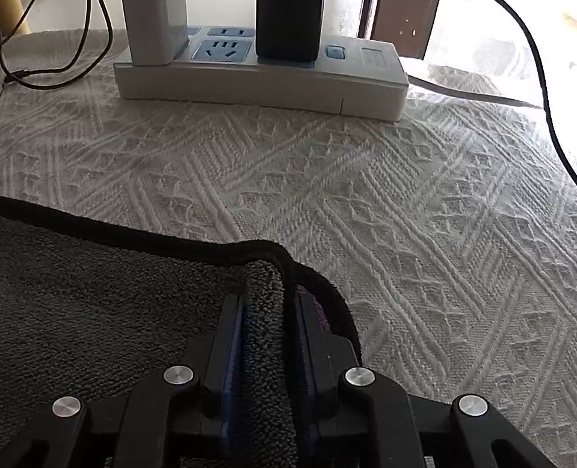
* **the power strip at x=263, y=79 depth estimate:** 20.2 cm.
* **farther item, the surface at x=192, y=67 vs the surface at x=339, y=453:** The surface at x=192, y=67.
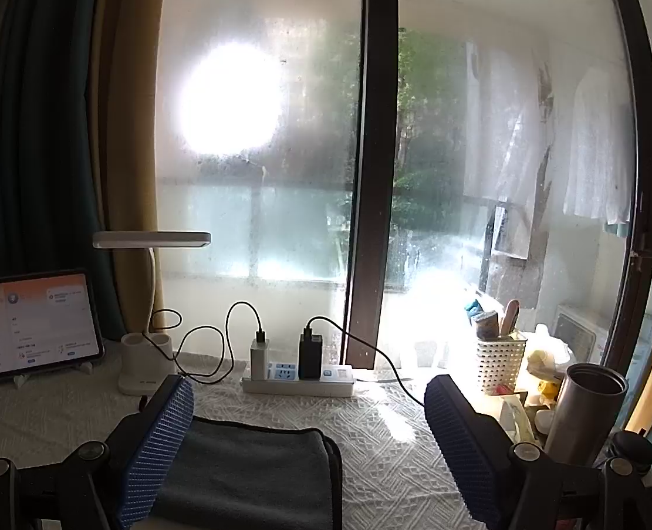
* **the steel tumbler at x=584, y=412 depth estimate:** 30.1 cm.
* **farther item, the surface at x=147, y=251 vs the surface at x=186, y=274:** The surface at x=186, y=274.
